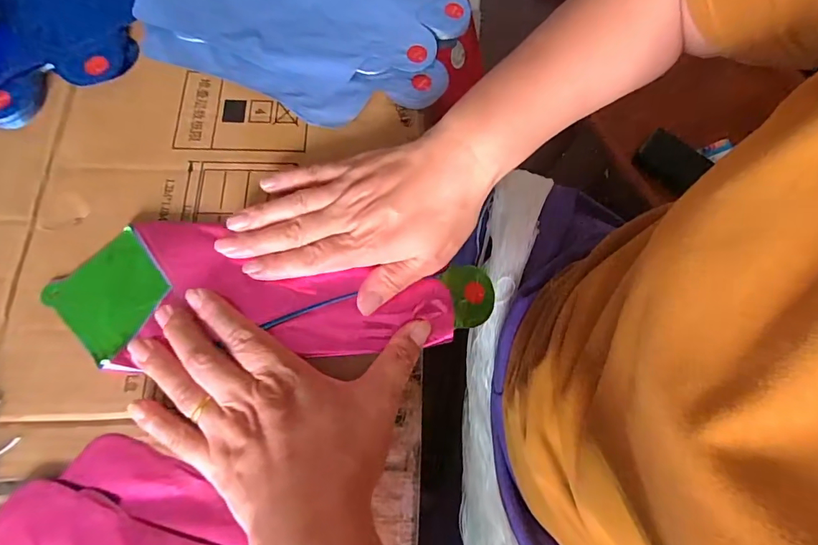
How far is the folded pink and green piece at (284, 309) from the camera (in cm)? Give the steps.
Edges: (44, 303), (483, 272)
Actual size: about 28.2 cm
Size in pixels = sqrt((483 - 44)^2 + (303 - 272)^2) = 440 px
Focal length: about 450 px
Distance from the camera = focal length * actual size / size in pixels = 450 * 28.2 / 440 = 28.8 cm
